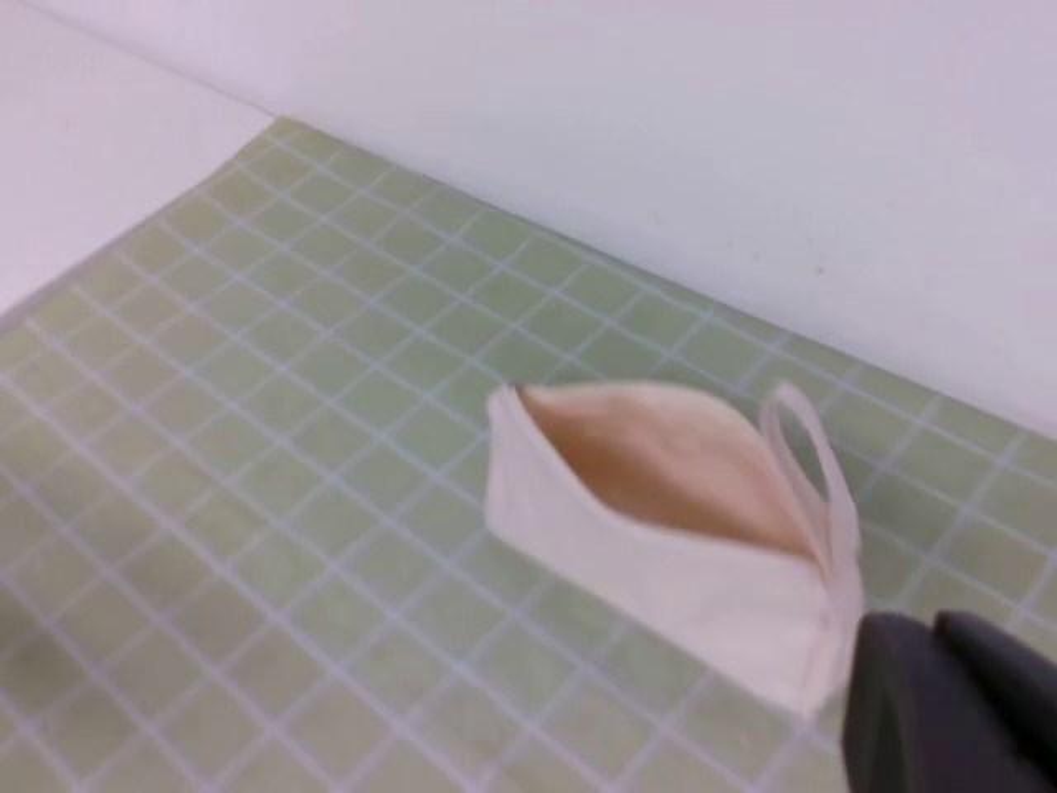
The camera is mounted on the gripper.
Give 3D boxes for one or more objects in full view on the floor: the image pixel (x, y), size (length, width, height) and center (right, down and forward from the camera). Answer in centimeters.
- white fabric basket: [661, 503]; [19.8, 17.2, 11.1]; [6.5, 4.1, 50.3] cm

